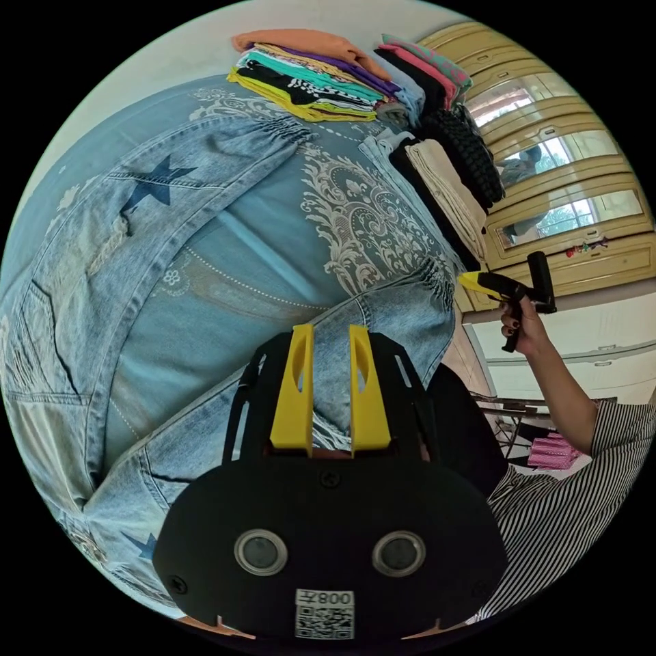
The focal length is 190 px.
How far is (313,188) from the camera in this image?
27.1cm

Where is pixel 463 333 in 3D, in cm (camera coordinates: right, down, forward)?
(138.6, -0.6, 171.0)

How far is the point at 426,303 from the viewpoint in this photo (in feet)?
1.115

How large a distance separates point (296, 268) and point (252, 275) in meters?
0.059

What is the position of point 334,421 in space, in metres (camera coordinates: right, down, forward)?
(0.006, 0.122, 0.249)

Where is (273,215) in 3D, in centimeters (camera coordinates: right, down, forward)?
(-8.1, -16.8, 23.7)

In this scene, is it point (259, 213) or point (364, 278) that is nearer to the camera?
point (259, 213)

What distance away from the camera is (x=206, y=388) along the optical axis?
0.185m

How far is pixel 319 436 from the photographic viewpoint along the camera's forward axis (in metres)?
0.238

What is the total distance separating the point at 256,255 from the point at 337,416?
240 millimetres

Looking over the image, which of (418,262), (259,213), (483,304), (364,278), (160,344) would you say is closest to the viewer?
(160,344)

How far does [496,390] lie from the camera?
214.0cm

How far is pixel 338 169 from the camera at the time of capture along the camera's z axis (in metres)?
0.302

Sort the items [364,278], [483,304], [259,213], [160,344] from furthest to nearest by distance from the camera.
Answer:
[483,304], [364,278], [259,213], [160,344]

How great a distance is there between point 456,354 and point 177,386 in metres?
2.002

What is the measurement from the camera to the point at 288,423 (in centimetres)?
6.8

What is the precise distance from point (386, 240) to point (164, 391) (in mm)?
423

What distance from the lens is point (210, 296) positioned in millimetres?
196

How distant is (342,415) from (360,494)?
0.222m

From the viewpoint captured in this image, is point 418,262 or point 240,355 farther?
point 418,262

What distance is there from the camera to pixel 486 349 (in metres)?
1.695

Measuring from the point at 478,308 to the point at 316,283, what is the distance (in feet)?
6.302

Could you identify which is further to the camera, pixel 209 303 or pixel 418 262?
pixel 418 262
